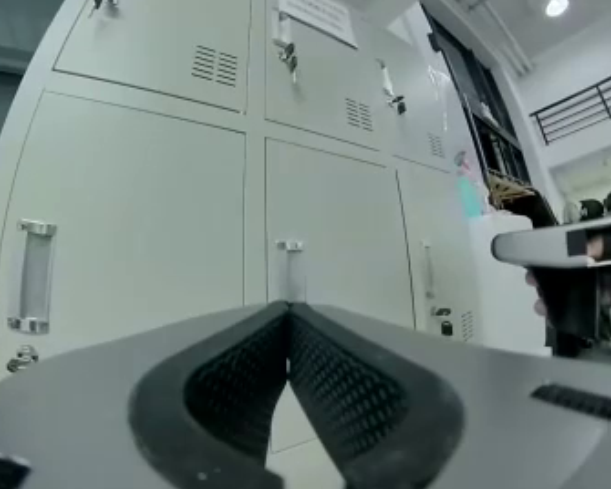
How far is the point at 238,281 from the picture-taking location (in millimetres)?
322

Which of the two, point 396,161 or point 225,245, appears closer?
point 225,245

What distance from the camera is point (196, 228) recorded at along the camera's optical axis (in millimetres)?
298

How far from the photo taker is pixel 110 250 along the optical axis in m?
0.244

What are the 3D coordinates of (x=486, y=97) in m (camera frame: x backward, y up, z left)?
(-3.839, 2.324, -3.187)

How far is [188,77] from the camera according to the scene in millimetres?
298

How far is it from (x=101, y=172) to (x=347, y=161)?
364mm

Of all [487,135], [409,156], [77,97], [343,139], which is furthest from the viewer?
[487,135]

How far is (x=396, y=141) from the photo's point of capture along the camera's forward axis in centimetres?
54.7

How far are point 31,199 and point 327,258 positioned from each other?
366mm

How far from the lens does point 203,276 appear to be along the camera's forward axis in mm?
299

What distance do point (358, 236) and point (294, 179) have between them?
14.1 centimetres

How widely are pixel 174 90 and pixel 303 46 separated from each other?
0.283m

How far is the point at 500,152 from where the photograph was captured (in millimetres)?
3492

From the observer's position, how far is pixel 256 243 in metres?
0.340

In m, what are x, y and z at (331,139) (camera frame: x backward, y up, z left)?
(-0.434, 0.173, -0.045)

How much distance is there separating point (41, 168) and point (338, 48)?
57.0cm

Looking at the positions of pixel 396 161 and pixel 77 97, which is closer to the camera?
pixel 77 97

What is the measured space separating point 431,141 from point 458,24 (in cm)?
476.8

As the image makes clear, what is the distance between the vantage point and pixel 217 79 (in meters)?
0.323

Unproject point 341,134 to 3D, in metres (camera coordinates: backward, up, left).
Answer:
(-0.451, 0.190, -0.067)

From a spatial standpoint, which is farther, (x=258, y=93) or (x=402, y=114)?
(x=402, y=114)

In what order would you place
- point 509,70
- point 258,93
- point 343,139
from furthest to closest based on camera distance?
point 509,70, point 343,139, point 258,93
